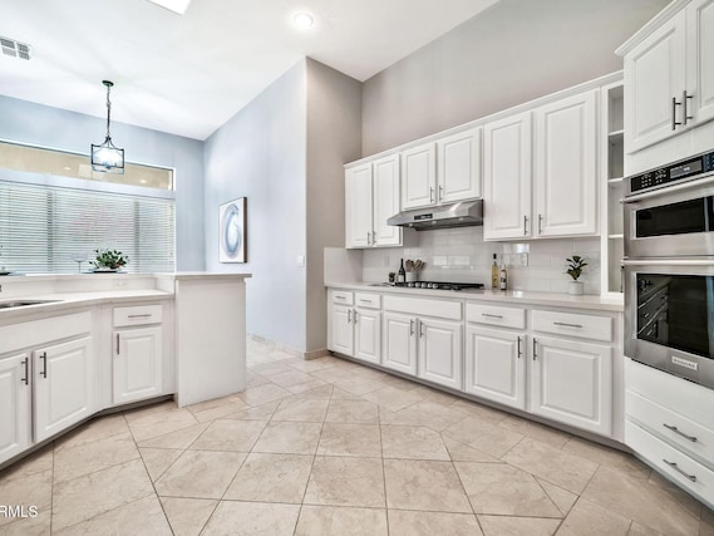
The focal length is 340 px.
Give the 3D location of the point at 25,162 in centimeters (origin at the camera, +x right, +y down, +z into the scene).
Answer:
(-485, -154, 478)

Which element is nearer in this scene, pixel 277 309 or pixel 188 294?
pixel 188 294

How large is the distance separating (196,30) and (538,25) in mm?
3324

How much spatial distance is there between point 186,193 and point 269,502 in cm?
607

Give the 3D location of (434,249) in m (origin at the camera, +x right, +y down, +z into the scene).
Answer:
(0.84, -0.20, 3.66)

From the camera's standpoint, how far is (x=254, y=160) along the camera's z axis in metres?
4.92

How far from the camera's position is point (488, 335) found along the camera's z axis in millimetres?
2553

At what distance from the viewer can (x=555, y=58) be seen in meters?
2.86

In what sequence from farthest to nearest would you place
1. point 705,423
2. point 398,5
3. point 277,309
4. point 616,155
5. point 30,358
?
point 277,309 > point 398,5 > point 616,155 > point 30,358 > point 705,423

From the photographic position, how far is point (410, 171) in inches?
137

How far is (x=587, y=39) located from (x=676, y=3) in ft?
4.11

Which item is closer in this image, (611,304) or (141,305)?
(611,304)

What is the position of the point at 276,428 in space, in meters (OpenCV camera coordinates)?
(-0.55, 1.09, 2.27)

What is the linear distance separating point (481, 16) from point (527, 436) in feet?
12.2

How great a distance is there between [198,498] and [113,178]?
586 cm

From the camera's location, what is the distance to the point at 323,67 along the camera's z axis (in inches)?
162

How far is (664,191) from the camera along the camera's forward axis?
1.68 metres

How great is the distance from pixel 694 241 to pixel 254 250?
14.9 feet

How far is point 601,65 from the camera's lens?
260 centimetres

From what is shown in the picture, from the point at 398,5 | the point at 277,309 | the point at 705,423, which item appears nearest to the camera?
the point at 705,423

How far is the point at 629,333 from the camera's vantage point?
1885 millimetres

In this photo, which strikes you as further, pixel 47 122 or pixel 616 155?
pixel 47 122

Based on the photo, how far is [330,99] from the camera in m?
4.16
